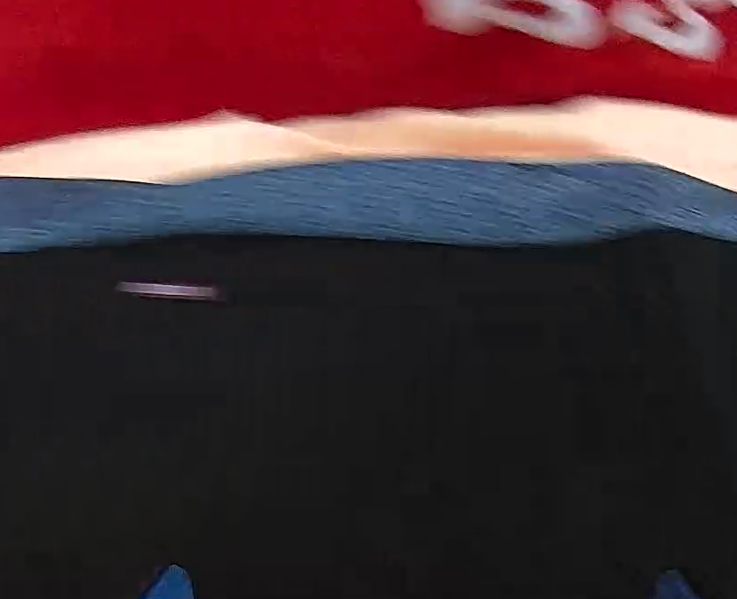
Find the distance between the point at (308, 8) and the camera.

About 17.6 centimetres

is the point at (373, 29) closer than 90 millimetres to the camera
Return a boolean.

False

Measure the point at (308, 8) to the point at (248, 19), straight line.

About 2.1 centimetres

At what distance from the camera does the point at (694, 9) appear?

About 16.3 centimetres

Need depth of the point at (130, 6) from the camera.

About 16.7 centimetres

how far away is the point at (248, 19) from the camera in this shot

About 17.8 centimetres

